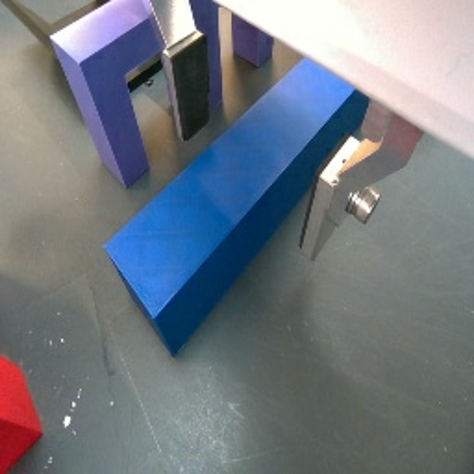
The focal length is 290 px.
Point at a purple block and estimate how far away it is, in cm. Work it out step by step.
Location: (252, 45)
Edges: (232, 33), (270, 55)
Span in the image = sqrt((270 - 232)**2 + (55 - 33)**2) = 44 px
Physical span ~ 3.5 cm
Depth = focal length * physical span / span in the image = 290 * 3.5 / 44 = 23.1 cm
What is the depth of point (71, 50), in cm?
14.0
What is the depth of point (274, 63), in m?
0.244
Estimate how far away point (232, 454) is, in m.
0.122
